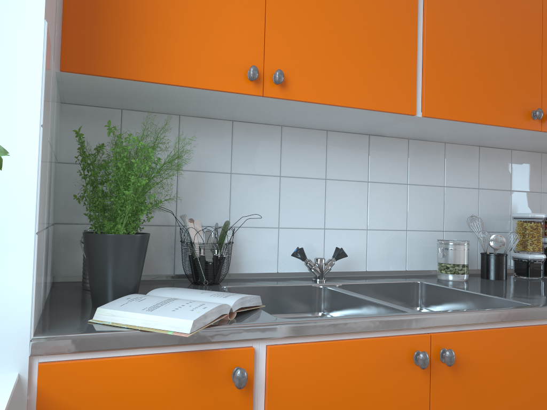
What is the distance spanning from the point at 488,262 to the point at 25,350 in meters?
1.63

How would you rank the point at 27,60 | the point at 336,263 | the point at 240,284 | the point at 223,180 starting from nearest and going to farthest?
the point at 27,60 < the point at 240,284 < the point at 223,180 < the point at 336,263

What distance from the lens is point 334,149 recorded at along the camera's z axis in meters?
1.79

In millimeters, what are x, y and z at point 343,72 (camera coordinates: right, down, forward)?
(250, -377, 1401)

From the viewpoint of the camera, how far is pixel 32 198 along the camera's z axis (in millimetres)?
815

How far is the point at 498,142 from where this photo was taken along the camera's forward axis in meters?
1.96

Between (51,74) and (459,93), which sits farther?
(459,93)

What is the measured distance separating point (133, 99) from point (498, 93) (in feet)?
3.97

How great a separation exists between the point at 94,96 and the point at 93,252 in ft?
1.76

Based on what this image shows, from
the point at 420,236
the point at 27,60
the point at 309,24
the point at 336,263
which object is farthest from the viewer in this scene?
the point at 420,236

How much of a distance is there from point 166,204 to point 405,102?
0.83m

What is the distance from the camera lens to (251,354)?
0.95 metres

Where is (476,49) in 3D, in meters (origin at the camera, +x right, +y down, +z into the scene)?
(0.73, -0.50, 1.59)

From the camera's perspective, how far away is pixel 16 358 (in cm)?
80

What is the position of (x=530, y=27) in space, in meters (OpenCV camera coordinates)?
(0.96, -0.61, 1.68)

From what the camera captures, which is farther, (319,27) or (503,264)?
(503,264)

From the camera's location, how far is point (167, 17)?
3.99 ft

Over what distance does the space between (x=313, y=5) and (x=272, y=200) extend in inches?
26.1

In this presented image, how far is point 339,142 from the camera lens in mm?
1803

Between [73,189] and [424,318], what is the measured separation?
3.51 feet

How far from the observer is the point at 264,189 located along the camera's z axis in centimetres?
169

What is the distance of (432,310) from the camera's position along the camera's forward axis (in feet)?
5.37

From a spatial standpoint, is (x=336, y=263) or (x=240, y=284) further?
(x=336, y=263)
